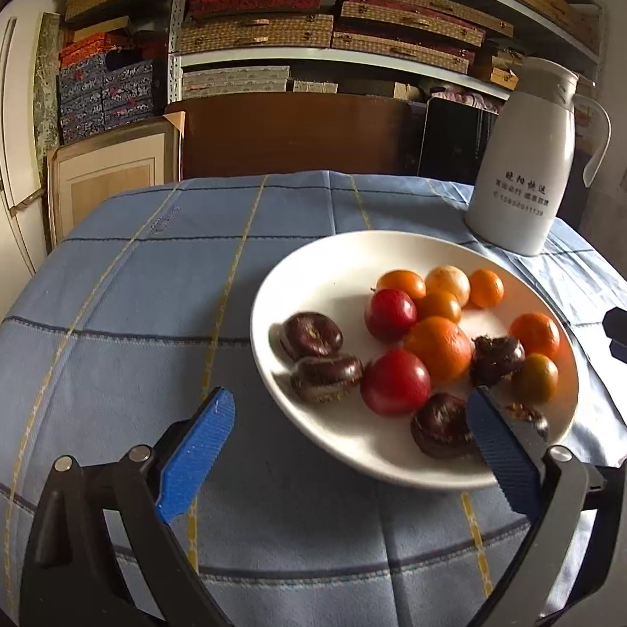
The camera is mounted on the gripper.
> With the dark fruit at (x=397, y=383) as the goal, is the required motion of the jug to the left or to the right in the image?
Left.
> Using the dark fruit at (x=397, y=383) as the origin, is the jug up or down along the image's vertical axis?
Up.
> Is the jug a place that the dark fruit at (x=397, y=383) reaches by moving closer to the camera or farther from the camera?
Farther.
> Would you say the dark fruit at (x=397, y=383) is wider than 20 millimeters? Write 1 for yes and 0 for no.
1
